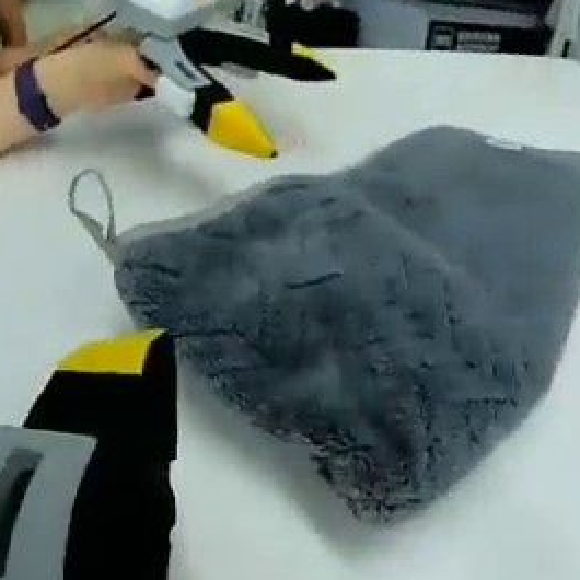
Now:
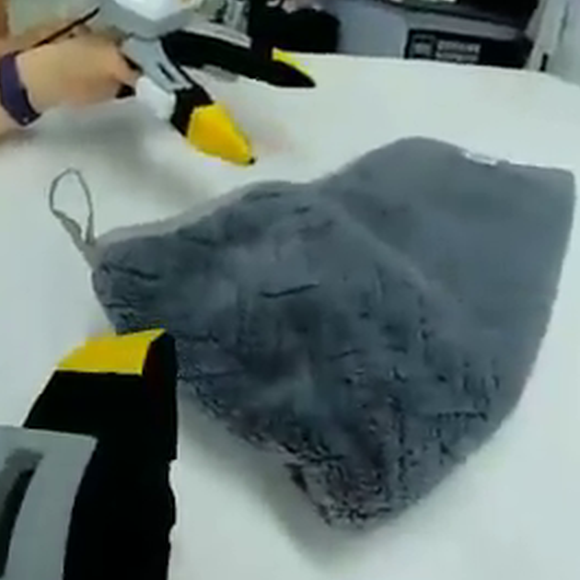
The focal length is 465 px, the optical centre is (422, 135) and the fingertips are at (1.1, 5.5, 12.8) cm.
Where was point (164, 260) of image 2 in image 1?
[185, 256]
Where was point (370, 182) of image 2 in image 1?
[394, 172]
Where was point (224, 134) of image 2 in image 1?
[245, 129]
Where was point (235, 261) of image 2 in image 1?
[257, 254]
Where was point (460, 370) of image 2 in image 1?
[489, 357]
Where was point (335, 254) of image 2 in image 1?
[361, 244]
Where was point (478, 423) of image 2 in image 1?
[507, 409]
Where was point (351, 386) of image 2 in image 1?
[376, 375]
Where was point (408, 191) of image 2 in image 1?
[432, 180]
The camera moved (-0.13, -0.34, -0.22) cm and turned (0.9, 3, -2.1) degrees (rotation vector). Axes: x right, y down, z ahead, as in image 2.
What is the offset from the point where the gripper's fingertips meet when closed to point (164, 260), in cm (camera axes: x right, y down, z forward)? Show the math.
In image 1: (185, 256)
Lens distortion: too large to triangulate
Estimated depth ≈ 15.7 cm
Right of the camera ≈ -10.1 cm
Down from the camera ≈ 4.9 cm
Offset = (right, down, depth) - fingertips = (-10.1, 4.9, 15.7) - (1.1, 5.5, 12.8) = (-11.2, -0.6, 2.9) cm
Between the fingers? no
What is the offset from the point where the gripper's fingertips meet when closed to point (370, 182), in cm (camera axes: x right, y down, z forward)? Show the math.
In image 1: (394, 172)
Lens distortion: small
Corrected for the turn = (394, 172) rotated by (-0.9, -3, 2.1) degrees = (368, 178)
Shift in y = 178 - 182 = -4 px, too small to triangulate
Estimated depth ≈ 32.9 cm
Right of the camera = (x - centre x) * depth / focal length = (370 - 422) * 32.9 / 465 = -3.7 cm
Down from the camera = (y - centre y) * depth / focal length = (182 - 135) * 32.9 / 465 = 3.3 cm
Offset = (right, down, depth) - fingertips = (-3.7, 3.3, 32.9) - (1.1, 5.5, 12.8) = (-4.8, -2.2, 20.1) cm
Between the fingers? no
